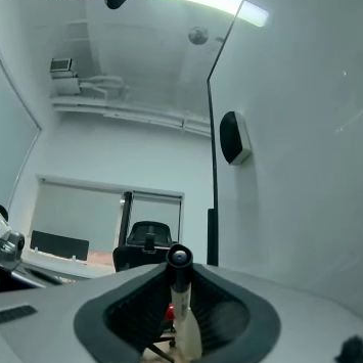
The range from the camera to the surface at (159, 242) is 105.7 centimetres.
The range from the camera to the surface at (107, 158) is 210.8 centimetres.
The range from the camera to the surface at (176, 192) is 218.2 centimetres.
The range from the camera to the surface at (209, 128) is 238.7 centimetres.
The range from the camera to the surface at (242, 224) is 26.6 centimetres.
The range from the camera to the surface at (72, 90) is 191.6 centimetres.
